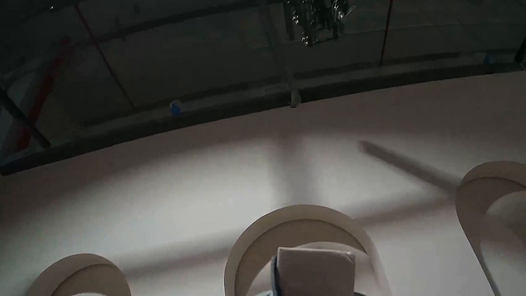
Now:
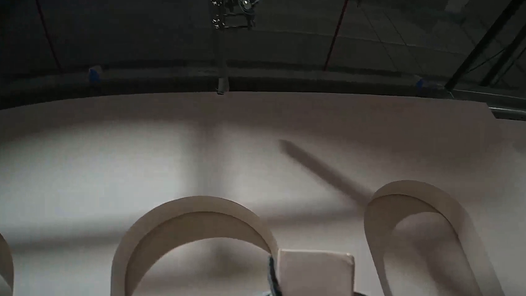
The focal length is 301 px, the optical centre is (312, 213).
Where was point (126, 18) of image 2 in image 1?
[187, 52]
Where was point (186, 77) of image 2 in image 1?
[260, 97]
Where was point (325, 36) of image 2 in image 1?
[376, 31]
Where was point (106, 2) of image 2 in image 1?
[166, 40]
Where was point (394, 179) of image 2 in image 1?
[480, 162]
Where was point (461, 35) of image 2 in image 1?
[514, 3]
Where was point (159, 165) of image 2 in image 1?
[252, 182]
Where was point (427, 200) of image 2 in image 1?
[516, 179]
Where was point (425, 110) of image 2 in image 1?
[497, 86]
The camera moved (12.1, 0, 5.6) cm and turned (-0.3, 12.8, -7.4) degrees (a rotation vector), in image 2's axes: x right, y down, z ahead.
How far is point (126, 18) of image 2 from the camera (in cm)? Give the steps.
Same point in image 1: (187, 52)
Lens distortion: too large to triangulate
Depth by eye: about 284.5 cm
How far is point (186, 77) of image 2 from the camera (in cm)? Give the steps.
Same point in image 1: (260, 97)
Lens distortion: too large to triangulate
Depth by eye: about 185.7 cm
